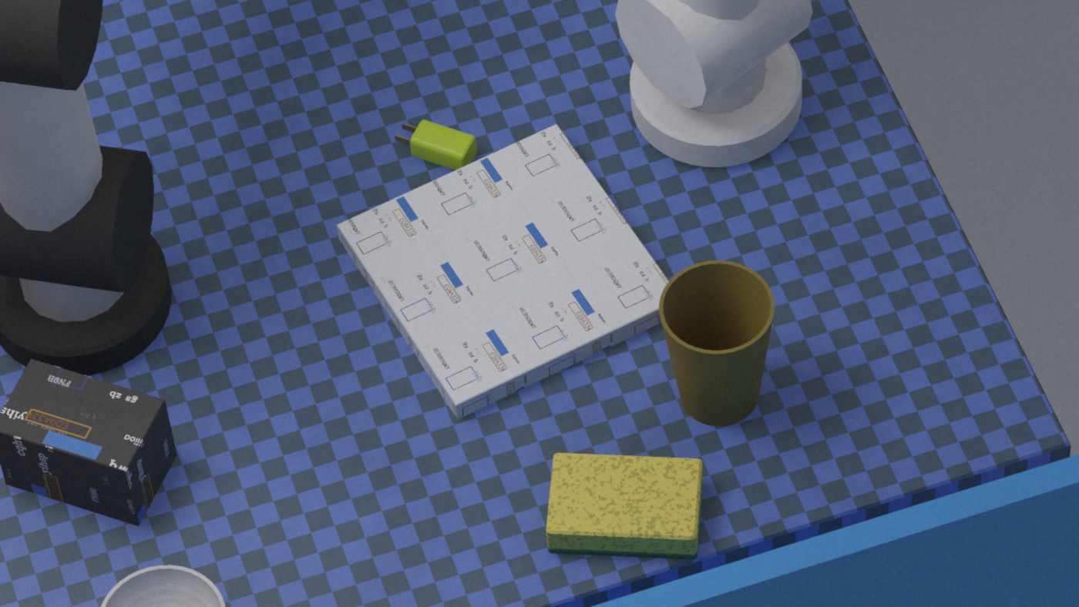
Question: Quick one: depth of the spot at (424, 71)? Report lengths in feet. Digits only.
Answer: 11.0

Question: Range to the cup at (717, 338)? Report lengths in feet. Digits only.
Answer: 10.3

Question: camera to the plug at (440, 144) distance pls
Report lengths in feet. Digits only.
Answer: 10.7

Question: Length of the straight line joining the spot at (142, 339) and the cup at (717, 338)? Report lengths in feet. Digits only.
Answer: 1.4

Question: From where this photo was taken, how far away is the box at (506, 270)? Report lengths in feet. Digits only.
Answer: 10.5

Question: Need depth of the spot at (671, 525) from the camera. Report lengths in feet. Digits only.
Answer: 10.0

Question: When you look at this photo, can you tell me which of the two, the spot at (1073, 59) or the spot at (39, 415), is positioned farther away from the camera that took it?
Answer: spot at (1073, 59)

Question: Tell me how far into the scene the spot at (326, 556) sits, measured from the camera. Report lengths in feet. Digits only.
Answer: 10.1

